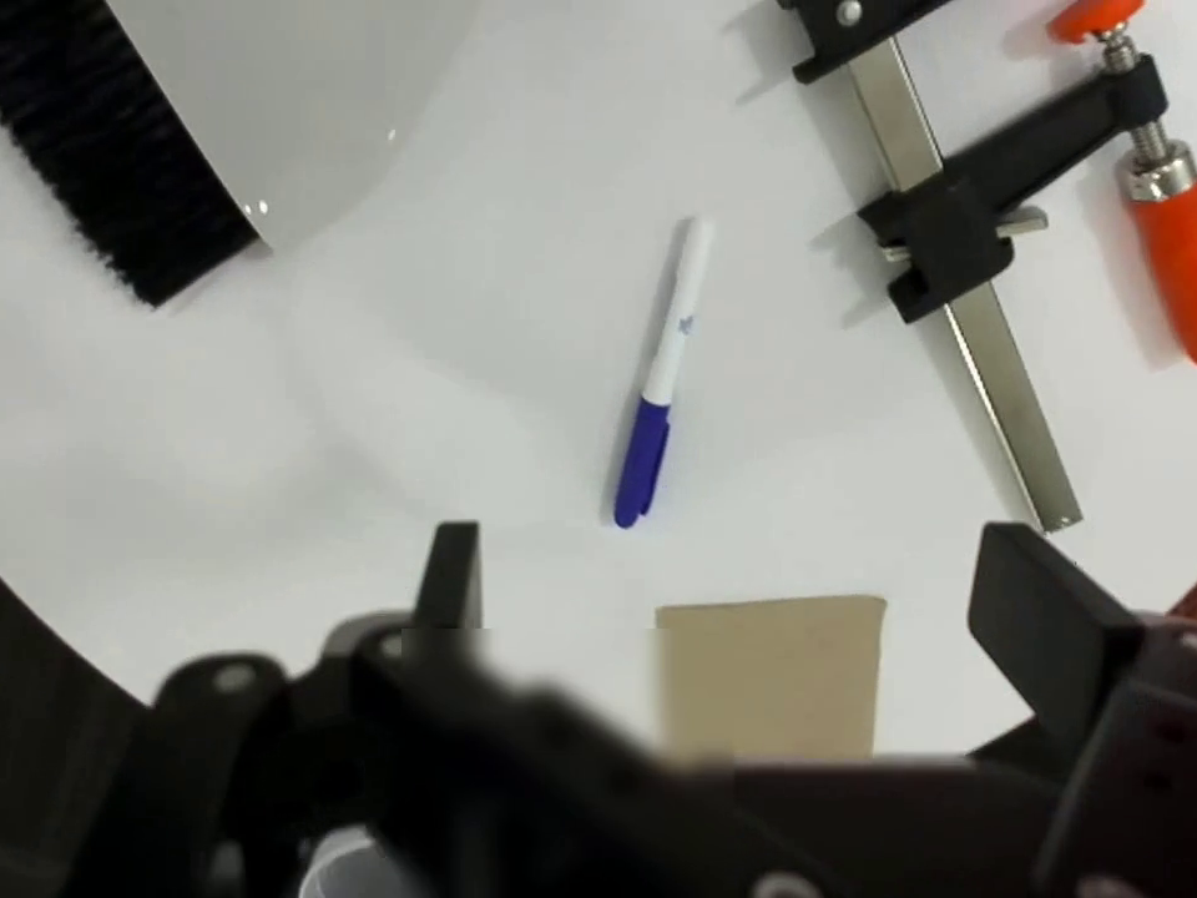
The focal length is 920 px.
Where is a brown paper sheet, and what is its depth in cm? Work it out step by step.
Location: (769, 662)
Opposite edges: (661, 679), (877, 678)
Apparent size = sqrt((877 - 661)^2 + (679 - 678)^2) = 216 px
Real size ≈ 10.8 cm
Distance from the camera = focal length * real size / apparent size = 920 * 10.8 / 216 = 46.0 cm
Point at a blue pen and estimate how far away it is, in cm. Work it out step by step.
Location: (647, 444)
Opposite edges: (627, 527), (702, 217)
Apparent size = sqrt((702 - 627)^2 + (527 - 217)^2) = 319 px
Real size ≈ 13.7 cm
Distance from the camera = focal length * real size / apparent size = 920 * 13.7 / 319 = 39.5 cm
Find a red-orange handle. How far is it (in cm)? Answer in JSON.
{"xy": [1185, 241], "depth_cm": 33.8}
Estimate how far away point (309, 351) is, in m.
0.367
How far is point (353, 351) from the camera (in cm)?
36.8
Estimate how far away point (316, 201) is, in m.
0.332
